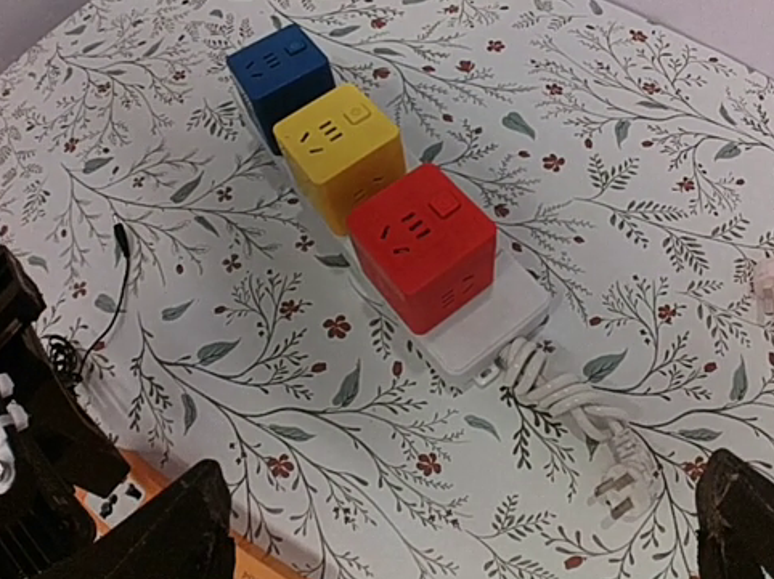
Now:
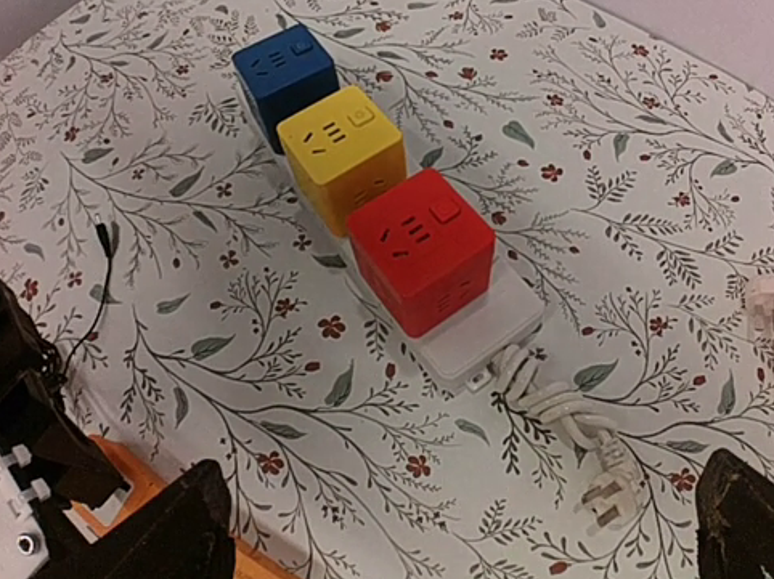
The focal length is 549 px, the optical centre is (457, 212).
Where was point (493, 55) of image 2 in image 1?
[490, 47]
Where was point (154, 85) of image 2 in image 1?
[152, 93]
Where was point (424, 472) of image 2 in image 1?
[435, 470]
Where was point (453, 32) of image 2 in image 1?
[449, 26]
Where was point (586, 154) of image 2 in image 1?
[588, 143]
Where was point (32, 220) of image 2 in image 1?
[35, 233]
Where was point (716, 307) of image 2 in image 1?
[725, 292]
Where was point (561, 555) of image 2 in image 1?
[576, 549]
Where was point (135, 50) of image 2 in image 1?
[131, 58]
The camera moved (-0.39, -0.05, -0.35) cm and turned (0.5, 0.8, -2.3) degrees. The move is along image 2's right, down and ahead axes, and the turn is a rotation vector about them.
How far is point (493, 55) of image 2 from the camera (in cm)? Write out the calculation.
In image 1: (490, 47)
Lens distortion: small
Corrected for the turn = (490, 47) rotated by (-0.5, -0.8, 2.3) degrees = (489, 54)
Disparity in x = 489 - 493 = -4 px, too small to triangulate
Estimated depth: about 49.4 cm
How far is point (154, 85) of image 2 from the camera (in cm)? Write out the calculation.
In image 1: (152, 93)
Lens distortion: too large to triangulate
Estimated depth: about 46.2 cm
